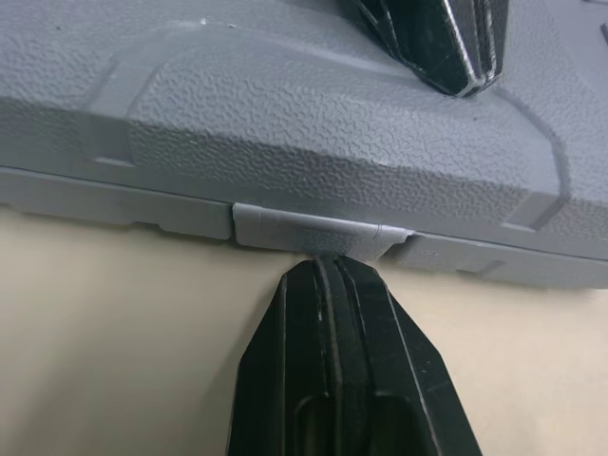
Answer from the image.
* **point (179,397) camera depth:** 8.7 centimetres
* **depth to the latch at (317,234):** 8.6 centimetres
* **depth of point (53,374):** 8.6 centimetres
